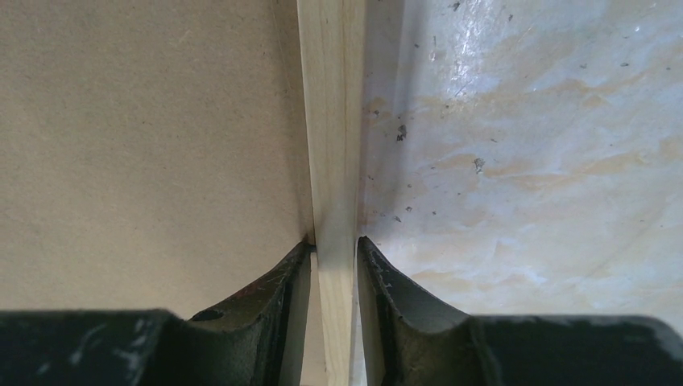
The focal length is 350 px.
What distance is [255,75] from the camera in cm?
10.0

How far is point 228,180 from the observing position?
129mm

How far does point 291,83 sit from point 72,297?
20.9 cm

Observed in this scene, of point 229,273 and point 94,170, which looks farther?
point 229,273

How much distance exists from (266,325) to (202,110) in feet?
0.244

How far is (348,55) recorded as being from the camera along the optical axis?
0.091 metres

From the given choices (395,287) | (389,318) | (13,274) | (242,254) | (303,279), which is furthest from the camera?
(13,274)

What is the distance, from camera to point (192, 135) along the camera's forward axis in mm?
116

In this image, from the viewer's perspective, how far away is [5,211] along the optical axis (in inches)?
6.25

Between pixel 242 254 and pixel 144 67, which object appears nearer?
pixel 144 67

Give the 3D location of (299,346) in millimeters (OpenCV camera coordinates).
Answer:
(-14, 48, 110)

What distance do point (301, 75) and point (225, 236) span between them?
3.35 inches

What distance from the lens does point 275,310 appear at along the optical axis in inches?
2.97

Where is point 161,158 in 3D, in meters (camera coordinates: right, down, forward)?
(-0.065, -0.013, 0.124)

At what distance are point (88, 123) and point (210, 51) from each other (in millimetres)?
55

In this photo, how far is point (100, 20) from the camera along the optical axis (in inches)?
3.63

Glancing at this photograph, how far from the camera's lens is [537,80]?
0.321ft

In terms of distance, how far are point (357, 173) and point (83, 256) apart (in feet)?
0.508

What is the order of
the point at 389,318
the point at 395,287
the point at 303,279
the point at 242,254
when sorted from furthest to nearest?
1. the point at 242,254
2. the point at 303,279
3. the point at 395,287
4. the point at 389,318

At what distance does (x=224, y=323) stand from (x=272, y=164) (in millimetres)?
68

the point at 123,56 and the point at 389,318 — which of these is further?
the point at 123,56

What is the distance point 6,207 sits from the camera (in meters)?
0.156

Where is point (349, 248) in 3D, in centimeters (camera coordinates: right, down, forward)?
(0.3, 2.2, 14.4)
